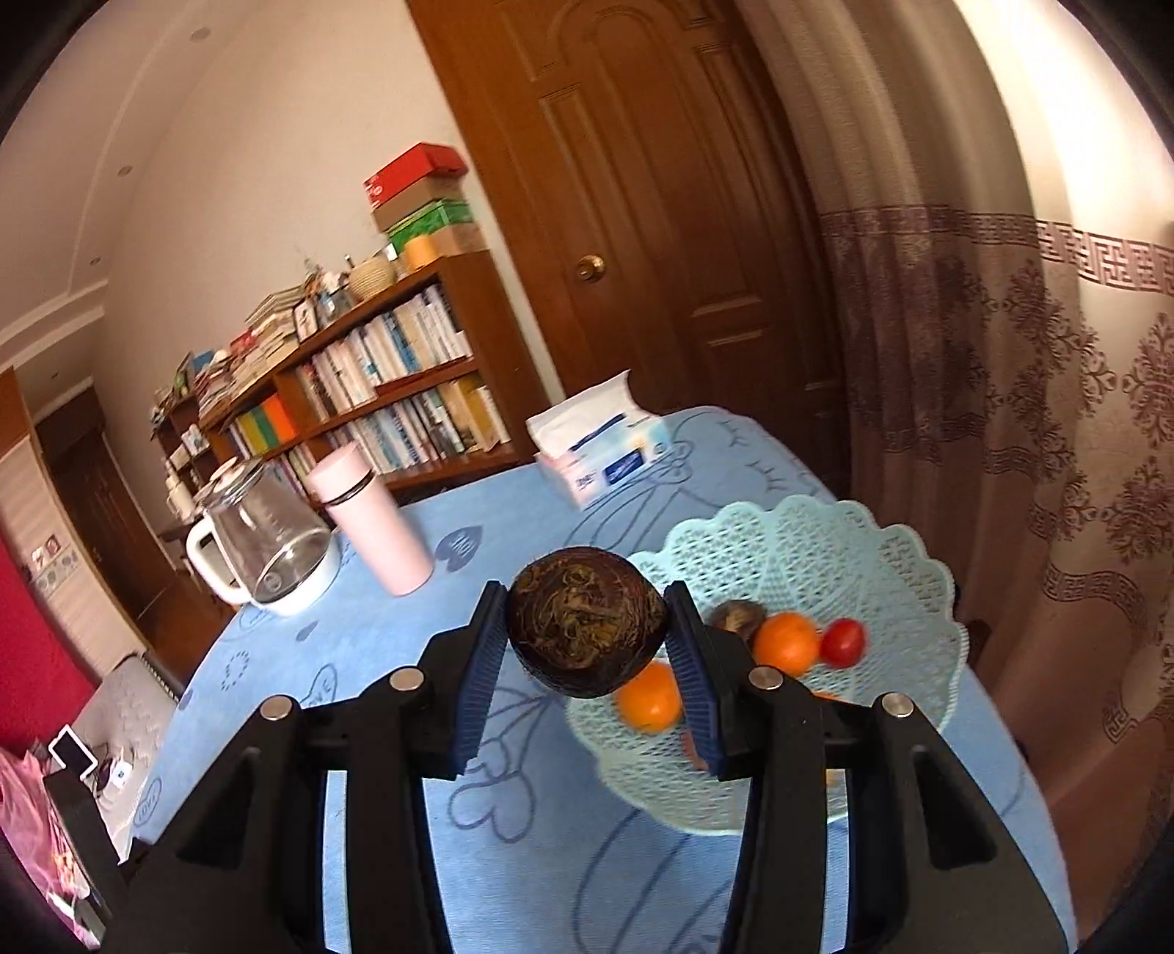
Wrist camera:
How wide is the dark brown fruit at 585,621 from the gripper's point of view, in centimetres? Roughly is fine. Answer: 4cm
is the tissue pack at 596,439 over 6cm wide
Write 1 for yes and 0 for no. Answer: 1
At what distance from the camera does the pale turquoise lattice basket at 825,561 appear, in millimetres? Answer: 260mm
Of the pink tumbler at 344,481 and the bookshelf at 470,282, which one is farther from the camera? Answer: the bookshelf
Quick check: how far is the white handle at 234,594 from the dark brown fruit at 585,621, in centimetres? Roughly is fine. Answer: 64cm
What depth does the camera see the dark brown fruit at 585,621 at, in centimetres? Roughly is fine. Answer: 10cm
